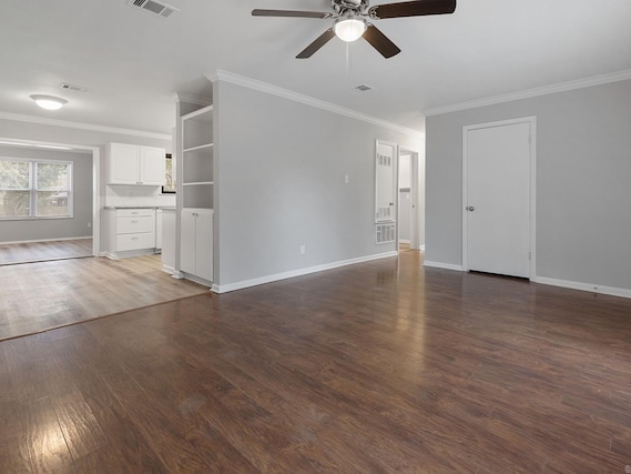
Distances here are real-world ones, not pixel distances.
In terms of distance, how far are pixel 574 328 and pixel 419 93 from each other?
127 inches

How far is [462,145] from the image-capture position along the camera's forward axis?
5109 mm

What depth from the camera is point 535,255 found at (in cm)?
450

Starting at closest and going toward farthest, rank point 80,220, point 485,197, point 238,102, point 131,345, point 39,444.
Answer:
point 39,444, point 131,345, point 238,102, point 485,197, point 80,220

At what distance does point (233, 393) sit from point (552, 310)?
3055 millimetres

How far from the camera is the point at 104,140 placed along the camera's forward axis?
670 centimetres

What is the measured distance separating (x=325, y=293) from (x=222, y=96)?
2479 mm

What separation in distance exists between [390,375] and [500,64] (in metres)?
3.36

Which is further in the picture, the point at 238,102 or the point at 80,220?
the point at 80,220

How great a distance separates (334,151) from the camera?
5372 millimetres

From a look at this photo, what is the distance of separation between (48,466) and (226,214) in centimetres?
290

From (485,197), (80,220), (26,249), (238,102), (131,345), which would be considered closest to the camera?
(131,345)

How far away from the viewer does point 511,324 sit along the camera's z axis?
2.95 metres

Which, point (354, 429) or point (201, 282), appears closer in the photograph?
point (354, 429)

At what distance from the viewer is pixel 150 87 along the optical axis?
14.4ft

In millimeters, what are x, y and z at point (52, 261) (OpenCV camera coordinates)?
(-4522, 420, 6067)

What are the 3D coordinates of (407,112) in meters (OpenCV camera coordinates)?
(1.45, -1.96, 5.57)

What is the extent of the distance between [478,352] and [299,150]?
3.41 metres

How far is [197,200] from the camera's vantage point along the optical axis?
15.7 ft

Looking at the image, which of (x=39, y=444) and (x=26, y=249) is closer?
(x=39, y=444)

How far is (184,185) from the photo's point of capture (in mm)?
4646

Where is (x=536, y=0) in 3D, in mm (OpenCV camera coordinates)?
(1564, -1674, 2504)

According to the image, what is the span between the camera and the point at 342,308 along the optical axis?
3.44 meters
